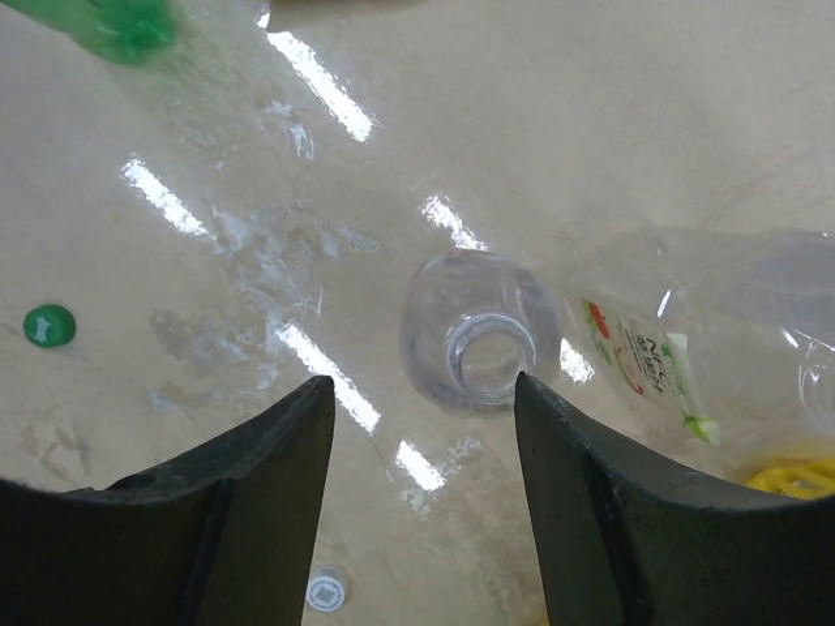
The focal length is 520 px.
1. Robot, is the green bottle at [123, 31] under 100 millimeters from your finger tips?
No
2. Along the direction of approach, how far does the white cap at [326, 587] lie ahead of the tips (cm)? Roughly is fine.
1 centimeter
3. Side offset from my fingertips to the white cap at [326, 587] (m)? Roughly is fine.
0.08 meters to the left
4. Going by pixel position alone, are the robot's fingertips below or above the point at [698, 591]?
Above
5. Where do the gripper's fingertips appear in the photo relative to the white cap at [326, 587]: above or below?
Above
